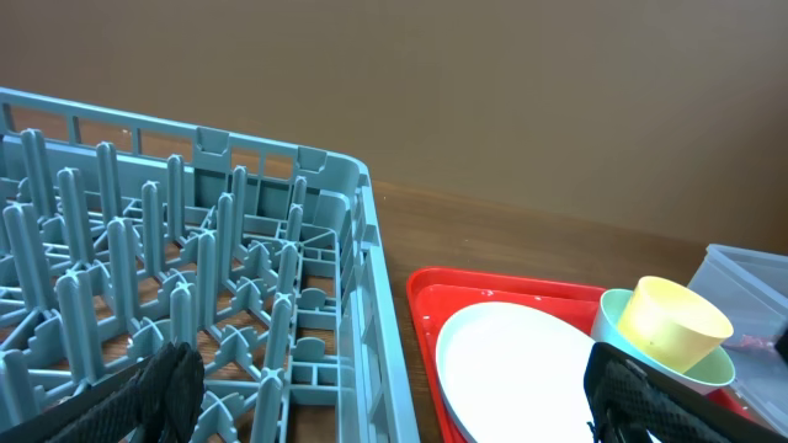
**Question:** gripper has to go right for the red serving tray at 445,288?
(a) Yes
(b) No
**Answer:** a

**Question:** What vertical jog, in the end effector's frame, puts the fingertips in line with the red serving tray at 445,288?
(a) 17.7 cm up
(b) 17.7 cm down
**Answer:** b

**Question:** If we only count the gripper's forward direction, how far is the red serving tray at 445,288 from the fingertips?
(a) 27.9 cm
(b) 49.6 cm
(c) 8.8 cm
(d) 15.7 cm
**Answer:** a

